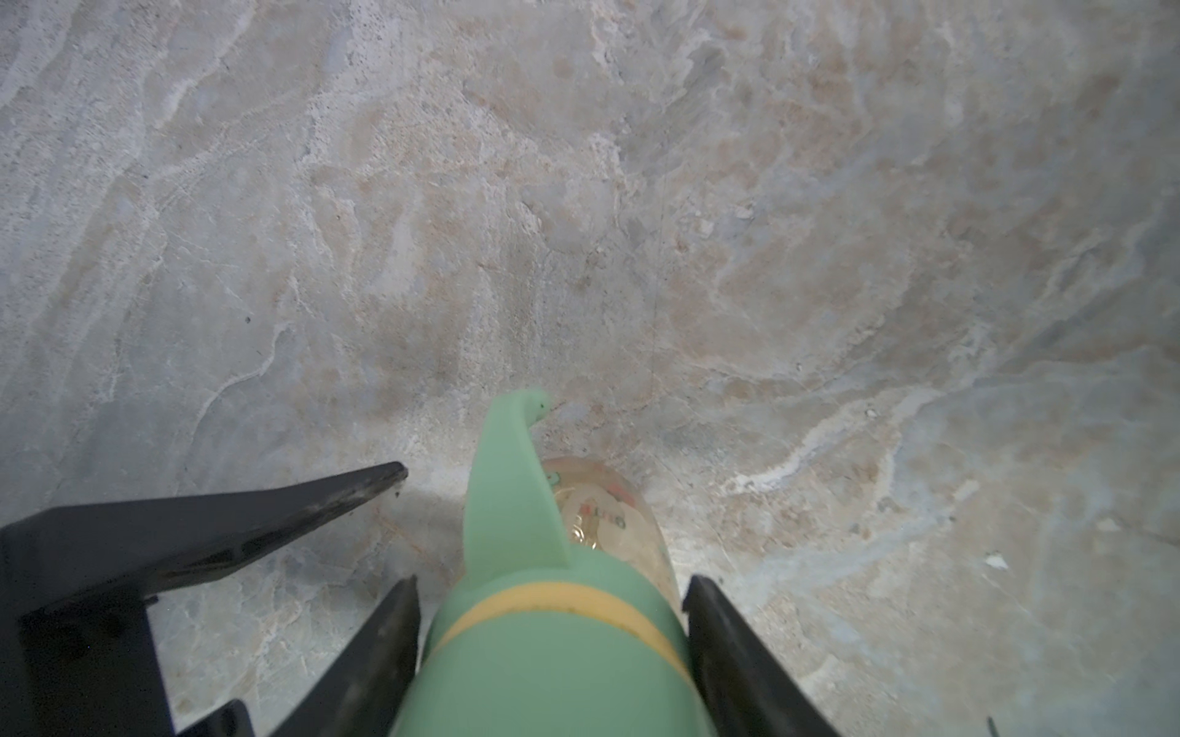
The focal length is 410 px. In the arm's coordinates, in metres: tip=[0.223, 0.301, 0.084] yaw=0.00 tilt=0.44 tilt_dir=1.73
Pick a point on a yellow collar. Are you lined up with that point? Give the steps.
Yellow collar: pixel (562, 602)
Spot straight below the gripper: (581, 491)
Gap right in the picture: about 0.000 m
Gap up in the picture: about 0.014 m (measured in the arm's xy plane; from this camera angle, the point appears below the landing spot)
Picture right, in the arm's axes = (cos(yaw), sin(yaw)) = (cos(0.00), sin(0.00)) = (1.000, 0.000)
Picture up, in the arm's axes = (-sin(yaw), cos(yaw)) = (0.000, 1.000)
Move = gap right * picture right + gap up * picture up = 0.000 * (1.000, 0.000) + 0.014 * (0.000, 1.000) = (0.000, 0.014) m
Goal = tip + move = (0.223, 0.301) + (0.000, 0.014) = (0.223, 0.315) m
Length of the move = sqrt(0.000^2 + 0.014^2) = 0.014 m
Lined up (within 0.02 m)? 0.014 < 0.02, so yes
